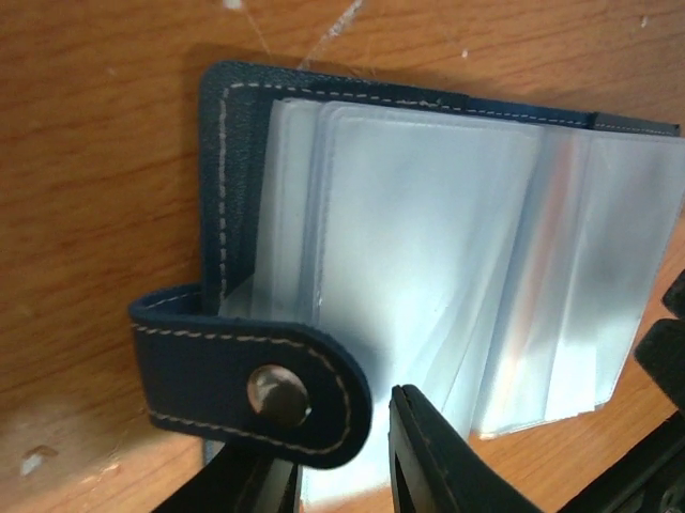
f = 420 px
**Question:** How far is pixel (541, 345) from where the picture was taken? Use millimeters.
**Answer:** About 127 mm from the camera.

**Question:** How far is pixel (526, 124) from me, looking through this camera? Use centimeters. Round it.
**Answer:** 10 cm or so.

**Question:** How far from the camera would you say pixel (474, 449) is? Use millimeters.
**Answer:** Roughly 155 mm.

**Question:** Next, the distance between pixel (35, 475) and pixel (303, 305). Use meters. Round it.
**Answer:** It comes to 0.06 m.

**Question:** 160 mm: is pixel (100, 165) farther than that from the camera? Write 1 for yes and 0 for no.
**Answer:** 0

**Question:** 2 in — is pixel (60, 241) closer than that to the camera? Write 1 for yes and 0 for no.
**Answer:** 0

